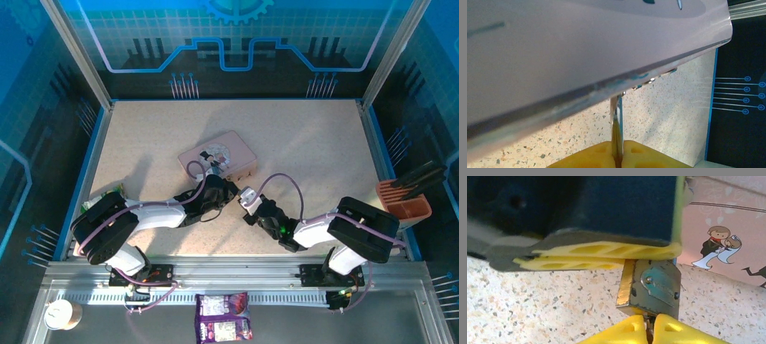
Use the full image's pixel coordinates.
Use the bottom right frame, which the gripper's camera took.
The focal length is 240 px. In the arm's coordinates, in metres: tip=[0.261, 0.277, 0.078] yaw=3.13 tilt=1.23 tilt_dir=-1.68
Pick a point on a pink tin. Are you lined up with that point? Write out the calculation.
Pink tin: at (756, 214)
Spot straight below the gripper: (651, 329)
Offset right in the picture ≈ 0.064 m
Offset up in the picture ≈ 0.073 m
Picture right, in the arm's axes = (cos(yaw), sin(yaw)) = (cos(3.13), sin(3.13)) = (-1.000, 0.012)
Picture up, in the arm's axes = (-sin(yaw), cos(yaw)) = (-0.012, -1.000)
Move = offset right × picture right + offset up × picture up = 0.064 × (-1.000, 0.012) + 0.073 × (-0.012, -1.000) = (-0.065, -0.072) m
New position = tip + move = (0.261, 0.277) + (-0.065, -0.072) = (0.196, 0.205) m
Distance to move = √((-0.065)² + (-0.072)²) = 0.097 m
Lined up (within 0.02 m)? 0.097 ≥ 0.02, so no
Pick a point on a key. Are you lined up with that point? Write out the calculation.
Key: at (647, 322)
Spot straight below the gripper: (651, 329)
Offset right in the picture ≈ -0.003 m
Offset up in the picture ≈ -0.001 m
Picture right, in the arm's axes = (cos(yaw), sin(yaw)) = (cos(3.13), sin(3.13)) = (-1.000, 0.012)
Picture up, in the arm's axes = (-sin(yaw), cos(yaw)) = (-0.012, -1.000)
Move = offset right × picture right + offset up × picture up = -0.003 × (-1.000, 0.012) + (-0.001) × (-0.012, -1.000) = (0.003, 0.001) m
New position = tip + move = (0.261, 0.277) + (0.003, 0.001) = (0.264, 0.278) m
Distance to move = √(0.003² + 0.001²) = 0.003 m
Lined up (within 0.02 m)? 0.003 < 0.02, so yes
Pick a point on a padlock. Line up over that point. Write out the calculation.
Padlock: at (649, 291)
Spot straight below the gripper: (651, 329)
Offset right in the picture ≈ -0.003 m
Offset up in the picture ≈ 0.010 m
Picture right, in the arm's axes = (cos(yaw), sin(yaw)) = (cos(3.13), sin(3.13)) = (-1.000, 0.012)
Picture up, in the arm's axes = (-sin(yaw), cos(yaw)) = (-0.012, -1.000)
Move = offset right × picture right + offset up × picture up = -0.003 × (-1.000, 0.012) + 0.010 × (-0.012, -1.000) = (0.003, -0.010) m
New position = tip + move = (0.261, 0.277) + (0.003, -0.010) = (0.264, 0.267) m
Distance to move = √(0.003² + (-0.010)²) = 0.010 m
Lined up before the move (within 0.02 m)? 0.010 < 0.02, so yes
